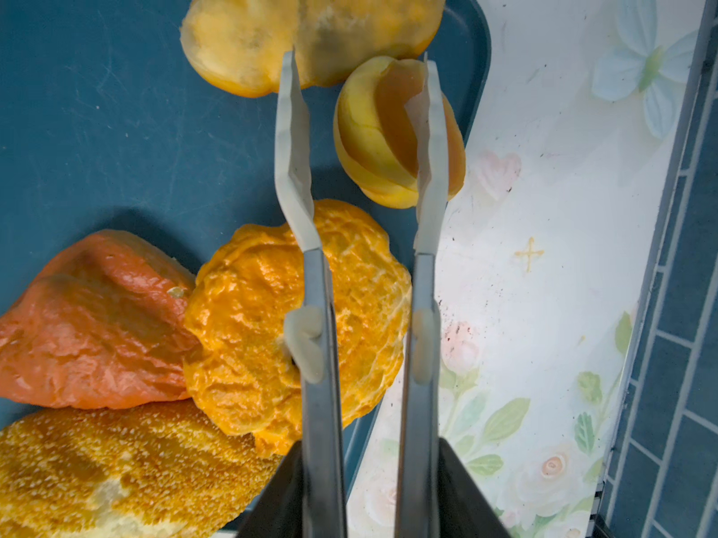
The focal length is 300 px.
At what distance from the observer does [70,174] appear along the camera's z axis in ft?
0.587

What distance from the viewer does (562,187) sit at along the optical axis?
23.3cm

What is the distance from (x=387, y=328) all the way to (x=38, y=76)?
22.7 centimetres

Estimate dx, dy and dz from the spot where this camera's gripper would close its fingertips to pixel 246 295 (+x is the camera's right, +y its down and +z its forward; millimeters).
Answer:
(-54, -42, 52)

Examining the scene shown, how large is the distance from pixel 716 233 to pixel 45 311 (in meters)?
0.492

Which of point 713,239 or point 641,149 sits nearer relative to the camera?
point 641,149

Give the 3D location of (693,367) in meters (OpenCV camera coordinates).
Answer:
(0.323, 0.089, 0.281)

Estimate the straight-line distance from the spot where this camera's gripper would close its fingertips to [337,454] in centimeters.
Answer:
2.4

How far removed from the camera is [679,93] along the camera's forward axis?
0.234 m

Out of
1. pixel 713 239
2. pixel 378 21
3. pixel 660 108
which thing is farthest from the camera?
pixel 713 239

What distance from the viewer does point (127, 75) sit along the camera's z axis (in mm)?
175

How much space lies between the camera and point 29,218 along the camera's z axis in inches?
7.09

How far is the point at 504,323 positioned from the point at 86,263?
27.9 cm

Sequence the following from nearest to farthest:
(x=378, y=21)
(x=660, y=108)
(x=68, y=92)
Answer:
(x=378, y=21) < (x=68, y=92) < (x=660, y=108)

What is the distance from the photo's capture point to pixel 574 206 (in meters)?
0.237

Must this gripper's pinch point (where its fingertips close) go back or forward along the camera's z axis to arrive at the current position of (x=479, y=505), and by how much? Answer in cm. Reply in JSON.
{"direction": "back", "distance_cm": 2.8}

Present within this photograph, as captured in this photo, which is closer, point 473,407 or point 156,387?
point 156,387

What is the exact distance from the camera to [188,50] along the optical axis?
0.498 ft

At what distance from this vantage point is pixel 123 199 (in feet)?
0.606

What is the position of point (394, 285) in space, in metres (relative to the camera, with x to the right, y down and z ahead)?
(0.022, 0.010, 0.181)

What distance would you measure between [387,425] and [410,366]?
19.1 centimetres

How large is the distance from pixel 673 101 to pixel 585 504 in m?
0.358

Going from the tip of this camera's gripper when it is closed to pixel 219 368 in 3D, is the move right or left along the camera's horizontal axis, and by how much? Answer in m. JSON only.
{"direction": "left", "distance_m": 0.069}

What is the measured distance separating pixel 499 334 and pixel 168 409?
0.791 ft

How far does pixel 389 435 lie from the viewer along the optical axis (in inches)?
9.73

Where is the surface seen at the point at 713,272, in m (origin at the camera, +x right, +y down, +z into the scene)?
(0.325, 0.002, 0.269)
